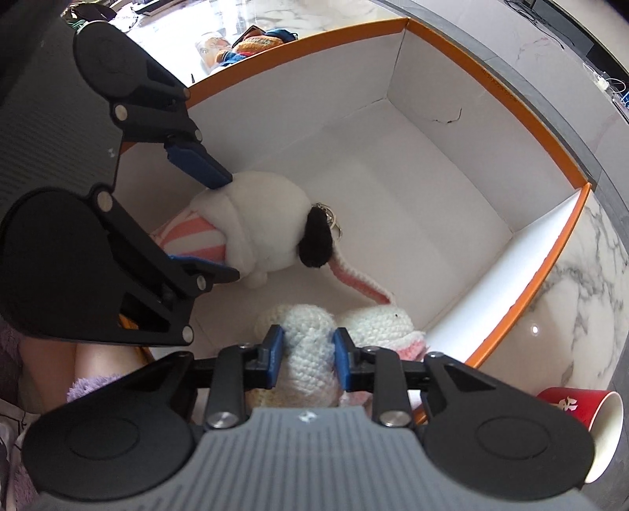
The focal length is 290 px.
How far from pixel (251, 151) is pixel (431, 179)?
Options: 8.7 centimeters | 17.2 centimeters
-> 17.2 centimeters
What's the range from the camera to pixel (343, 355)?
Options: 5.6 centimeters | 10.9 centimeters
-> 10.9 centimeters
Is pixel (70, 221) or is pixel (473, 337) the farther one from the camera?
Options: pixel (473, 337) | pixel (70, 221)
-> pixel (473, 337)
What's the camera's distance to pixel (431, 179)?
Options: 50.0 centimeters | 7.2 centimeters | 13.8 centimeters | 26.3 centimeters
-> 26.3 centimeters
